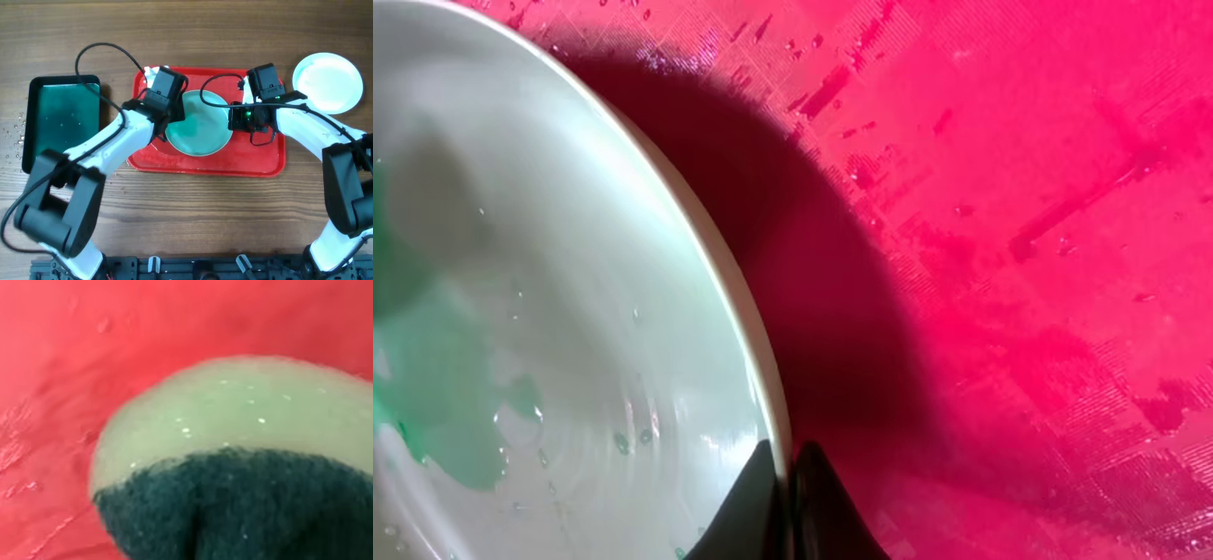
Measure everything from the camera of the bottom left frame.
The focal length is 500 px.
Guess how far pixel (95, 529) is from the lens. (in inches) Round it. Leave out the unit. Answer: 6
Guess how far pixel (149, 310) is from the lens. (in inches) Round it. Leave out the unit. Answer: 6
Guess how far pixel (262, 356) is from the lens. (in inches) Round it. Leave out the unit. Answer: 6
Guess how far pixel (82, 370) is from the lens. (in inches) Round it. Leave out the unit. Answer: 6
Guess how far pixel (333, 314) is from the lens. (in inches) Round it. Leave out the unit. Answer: 6
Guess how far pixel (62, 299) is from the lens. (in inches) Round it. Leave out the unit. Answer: 6
